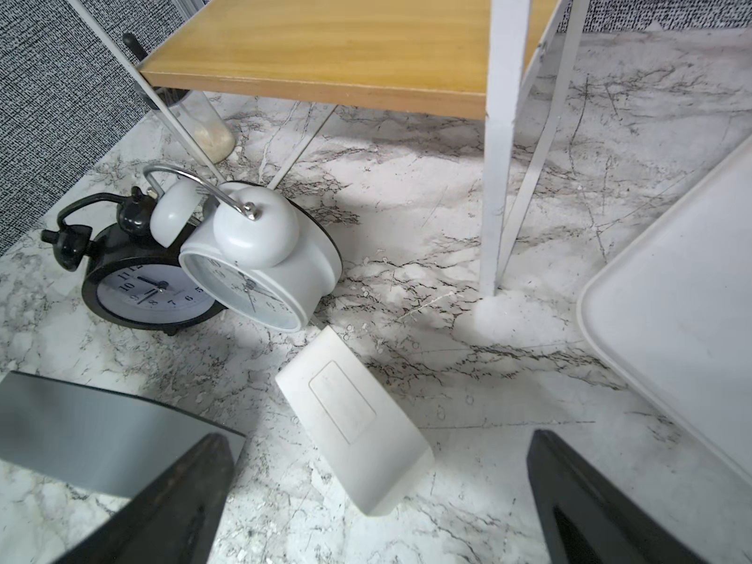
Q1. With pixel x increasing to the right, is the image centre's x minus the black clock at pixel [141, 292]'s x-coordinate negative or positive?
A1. positive

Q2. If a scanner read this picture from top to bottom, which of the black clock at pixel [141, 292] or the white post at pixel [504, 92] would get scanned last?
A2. the black clock

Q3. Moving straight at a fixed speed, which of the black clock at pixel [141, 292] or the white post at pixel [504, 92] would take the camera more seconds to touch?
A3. the black clock

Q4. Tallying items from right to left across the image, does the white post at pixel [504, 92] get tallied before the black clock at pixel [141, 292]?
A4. yes

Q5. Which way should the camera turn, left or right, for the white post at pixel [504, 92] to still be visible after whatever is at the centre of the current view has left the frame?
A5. right

